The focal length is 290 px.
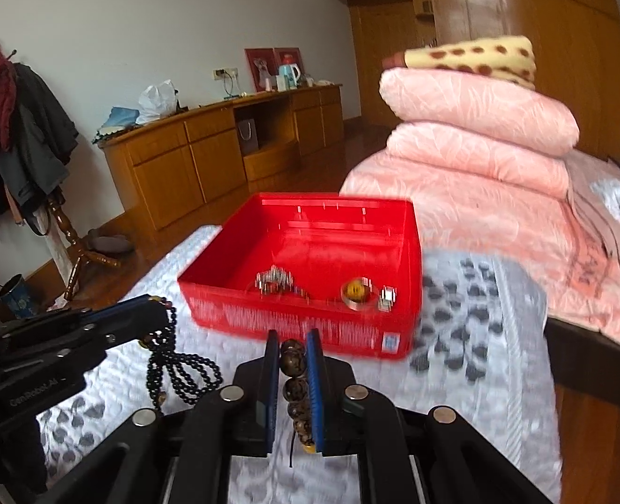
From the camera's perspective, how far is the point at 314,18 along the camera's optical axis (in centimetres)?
260.5

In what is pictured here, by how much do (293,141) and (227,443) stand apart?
7.704 ft

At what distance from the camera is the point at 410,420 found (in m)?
0.07

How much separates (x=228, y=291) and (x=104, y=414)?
0.20 metres

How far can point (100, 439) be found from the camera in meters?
0.18

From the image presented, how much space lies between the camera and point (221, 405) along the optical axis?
0.07 metres

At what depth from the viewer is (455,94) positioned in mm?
669

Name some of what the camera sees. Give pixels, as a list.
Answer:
- gold ring [357, 293]
- coat rack [11, 132]

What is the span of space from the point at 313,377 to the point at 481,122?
34.16 inches

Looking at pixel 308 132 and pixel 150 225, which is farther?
pixel 308 132

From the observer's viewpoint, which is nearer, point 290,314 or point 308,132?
point 290,314

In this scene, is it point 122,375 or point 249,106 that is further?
point 249,106

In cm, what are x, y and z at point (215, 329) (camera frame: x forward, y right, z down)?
(30.7, -10.7, 8.8)

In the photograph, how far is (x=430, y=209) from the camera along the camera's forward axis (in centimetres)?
68.6

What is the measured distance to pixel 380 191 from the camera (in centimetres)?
76.6

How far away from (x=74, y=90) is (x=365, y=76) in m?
3.60

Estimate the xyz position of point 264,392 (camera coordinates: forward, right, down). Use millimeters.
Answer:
(77, -13, 42)

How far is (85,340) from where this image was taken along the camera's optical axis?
0.344ft
